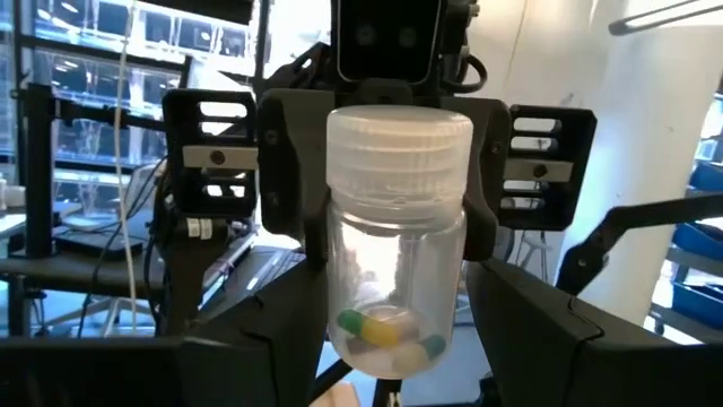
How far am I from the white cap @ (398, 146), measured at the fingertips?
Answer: 44 millimeters.
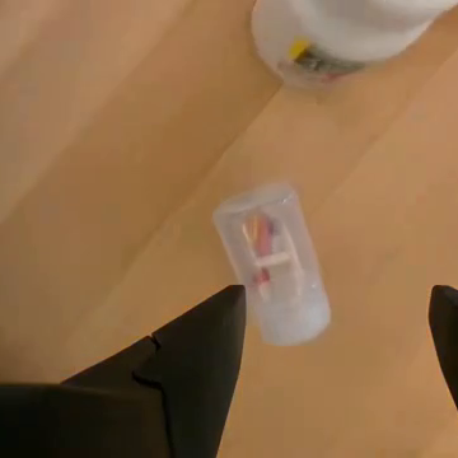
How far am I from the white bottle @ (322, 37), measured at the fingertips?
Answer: 73 millimeters.
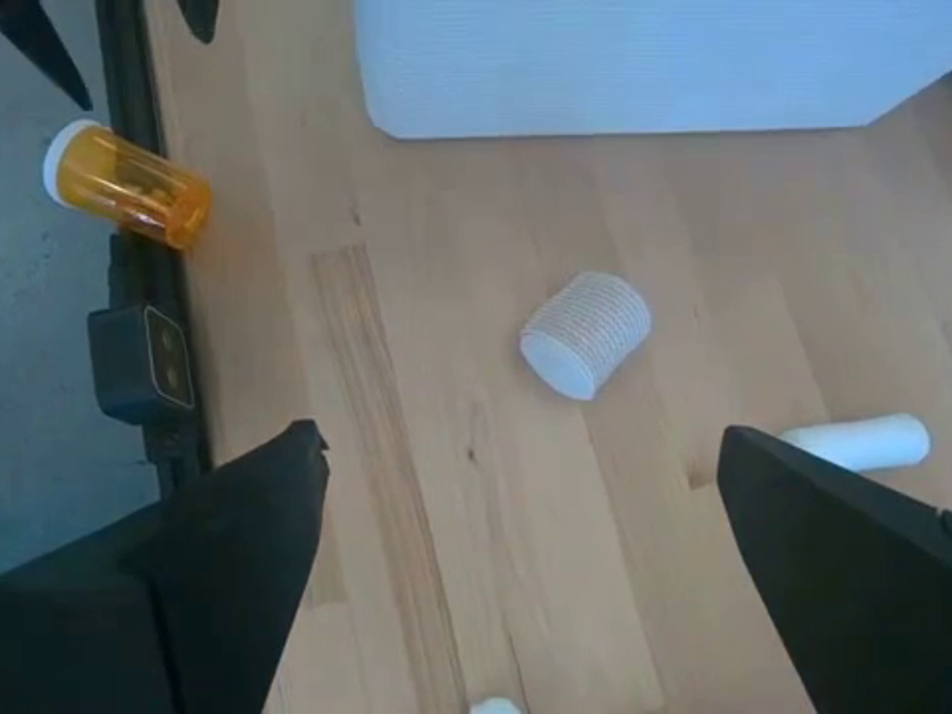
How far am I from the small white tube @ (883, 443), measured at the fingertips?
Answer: 314 millimeters.
